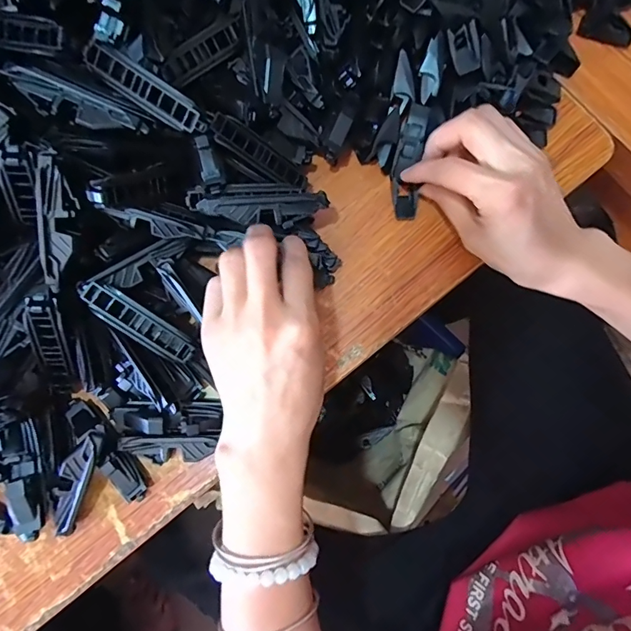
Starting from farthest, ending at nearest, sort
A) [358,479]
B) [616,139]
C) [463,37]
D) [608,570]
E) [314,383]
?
[358,479], [616,139], [463,37], [608,570], [314,383]

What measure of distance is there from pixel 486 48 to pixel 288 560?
364 mm

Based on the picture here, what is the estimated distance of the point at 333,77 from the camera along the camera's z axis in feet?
1.01

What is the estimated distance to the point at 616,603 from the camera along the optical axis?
0.25m

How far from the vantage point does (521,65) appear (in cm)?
31.5

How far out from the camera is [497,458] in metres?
0.49

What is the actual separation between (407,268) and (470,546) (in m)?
0.33

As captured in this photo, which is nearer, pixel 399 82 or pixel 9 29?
pixel 9 29

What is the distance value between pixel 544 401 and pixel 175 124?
17.58 inches

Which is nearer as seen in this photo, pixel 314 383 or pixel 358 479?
pixel 314 383

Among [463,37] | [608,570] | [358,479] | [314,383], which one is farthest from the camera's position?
[358,479]

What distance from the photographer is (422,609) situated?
428 millimetres

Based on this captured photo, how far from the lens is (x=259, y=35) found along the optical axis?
0.910 ft

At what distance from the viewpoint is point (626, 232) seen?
41.1cm

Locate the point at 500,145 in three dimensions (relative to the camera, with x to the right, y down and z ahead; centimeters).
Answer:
(10.9, -10.0, 25.7)

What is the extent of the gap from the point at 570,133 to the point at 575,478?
0.35 meters

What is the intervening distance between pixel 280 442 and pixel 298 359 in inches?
1.95

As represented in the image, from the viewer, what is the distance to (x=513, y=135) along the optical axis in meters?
0.27

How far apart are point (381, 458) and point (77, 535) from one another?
0.44m

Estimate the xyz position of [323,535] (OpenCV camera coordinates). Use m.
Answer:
(0.008, 0.220, 0.436)

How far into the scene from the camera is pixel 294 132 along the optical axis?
0.31 m

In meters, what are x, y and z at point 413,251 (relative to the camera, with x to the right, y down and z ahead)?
(0.073, -0.048, 0.324)
